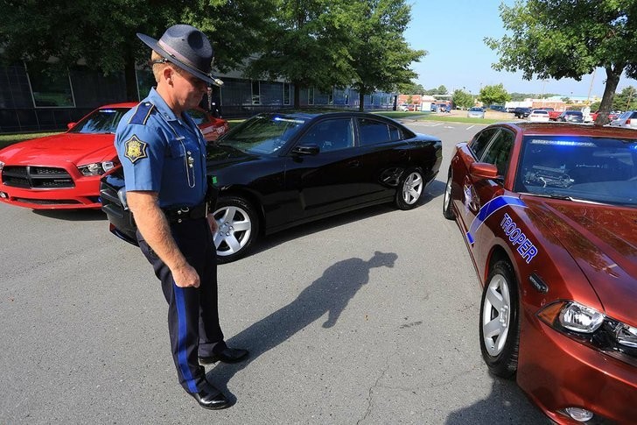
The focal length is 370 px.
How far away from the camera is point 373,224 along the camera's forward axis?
523 cm

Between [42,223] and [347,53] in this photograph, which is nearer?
[42,223]

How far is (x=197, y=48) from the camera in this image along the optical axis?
5.57 feet

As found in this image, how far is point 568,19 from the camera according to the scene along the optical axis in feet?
45.3

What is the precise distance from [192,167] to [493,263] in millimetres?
2140

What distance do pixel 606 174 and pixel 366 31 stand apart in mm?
28550

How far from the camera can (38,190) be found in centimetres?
470

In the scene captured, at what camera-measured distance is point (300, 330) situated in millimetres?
2824

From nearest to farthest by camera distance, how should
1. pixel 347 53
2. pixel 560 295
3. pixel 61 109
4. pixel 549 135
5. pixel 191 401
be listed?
pixel 560 295 < pixel 191 401 < pixel 549 135 < pixel 61 109 < pixel 347 53

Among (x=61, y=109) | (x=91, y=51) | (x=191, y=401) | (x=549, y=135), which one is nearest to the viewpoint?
(x=191, y=401)

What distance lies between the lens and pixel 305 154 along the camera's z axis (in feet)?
13.6

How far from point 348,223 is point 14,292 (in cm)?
369

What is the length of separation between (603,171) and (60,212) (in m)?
6.53

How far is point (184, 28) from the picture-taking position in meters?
1.74

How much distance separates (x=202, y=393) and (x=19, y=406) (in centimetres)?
103

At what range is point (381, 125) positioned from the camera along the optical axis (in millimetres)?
5492

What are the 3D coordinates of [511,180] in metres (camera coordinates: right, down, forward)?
(1.52, -0.26, 2.96)

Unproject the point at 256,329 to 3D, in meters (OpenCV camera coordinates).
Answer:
(-0.47, 0.89, 2.85)

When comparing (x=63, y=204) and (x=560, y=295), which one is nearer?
(x=560, y=295)

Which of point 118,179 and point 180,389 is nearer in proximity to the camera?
point 180,389

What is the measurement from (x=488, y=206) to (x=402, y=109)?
74087 mm

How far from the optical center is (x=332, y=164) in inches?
181

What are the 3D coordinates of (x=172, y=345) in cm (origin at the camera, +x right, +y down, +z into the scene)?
(-80, 73, 205)
